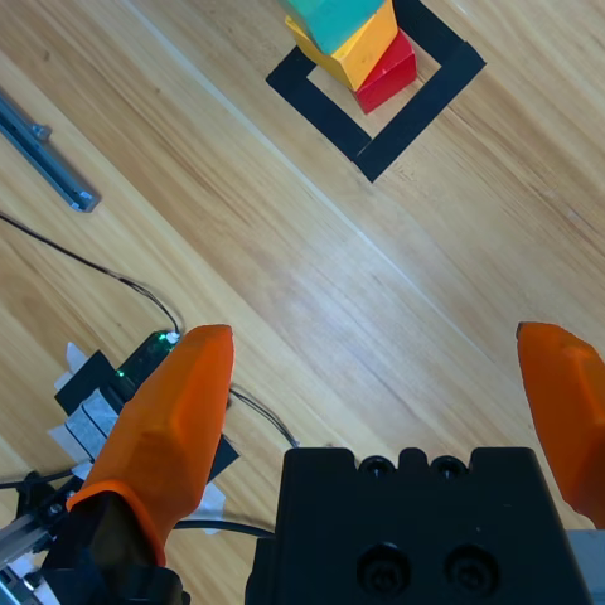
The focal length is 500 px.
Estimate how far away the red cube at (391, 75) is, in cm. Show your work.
Actual span ≈ 4.9 cm
Edge pixels: (364, 112), (412, 48)
Apparent span = √((412 - 364)² + (112 - 48)²) = 80 px
Distance = focal length × actual span / apparent span = 500 × 4.9 / 80 = 30.6 cm
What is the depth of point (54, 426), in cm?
38.2
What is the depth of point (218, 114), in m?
0.339
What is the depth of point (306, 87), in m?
0.328
